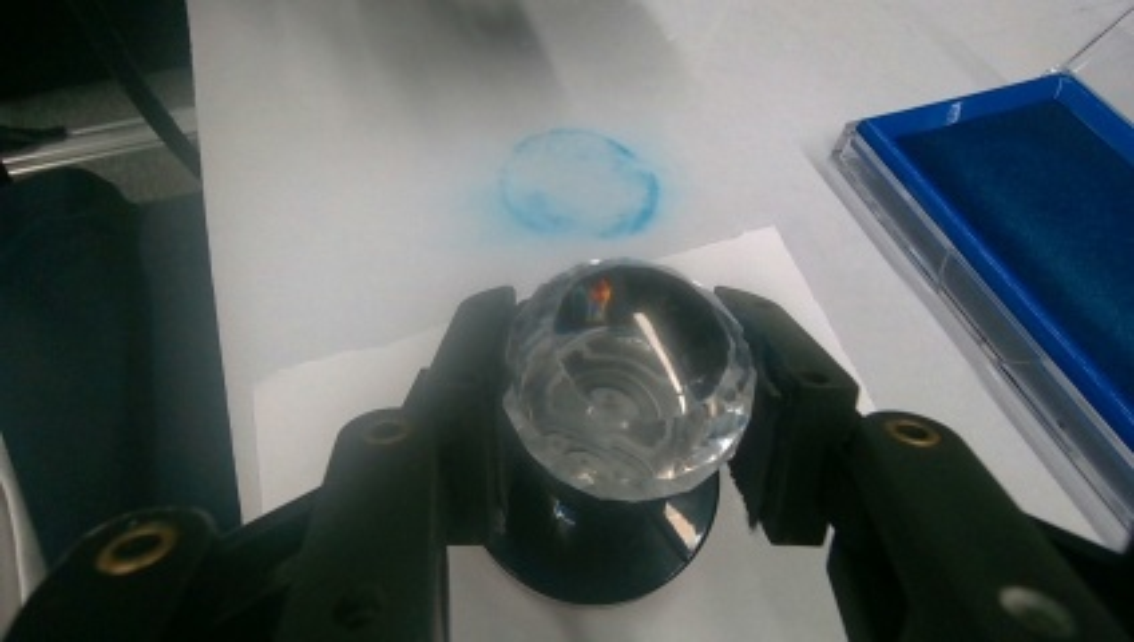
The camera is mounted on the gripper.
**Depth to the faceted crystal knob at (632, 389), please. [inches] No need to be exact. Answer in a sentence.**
The distance between the lens and the faceted crystal knob at (632, 389) is 3 inches.

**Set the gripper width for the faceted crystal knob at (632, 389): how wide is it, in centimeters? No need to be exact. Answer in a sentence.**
The faceted crystal knob at (632, 389) is approximately 4 centimeters in width.

